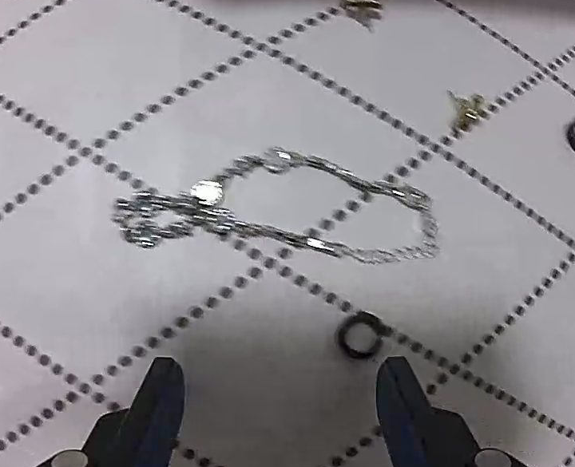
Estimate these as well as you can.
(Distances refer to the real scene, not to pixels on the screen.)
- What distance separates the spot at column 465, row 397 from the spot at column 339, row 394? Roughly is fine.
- 4 centimetres
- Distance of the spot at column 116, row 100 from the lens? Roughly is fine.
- 14 centimetres
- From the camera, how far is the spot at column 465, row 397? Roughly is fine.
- 13 centimetres
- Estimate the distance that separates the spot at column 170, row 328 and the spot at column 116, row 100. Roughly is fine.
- 7 centimetres
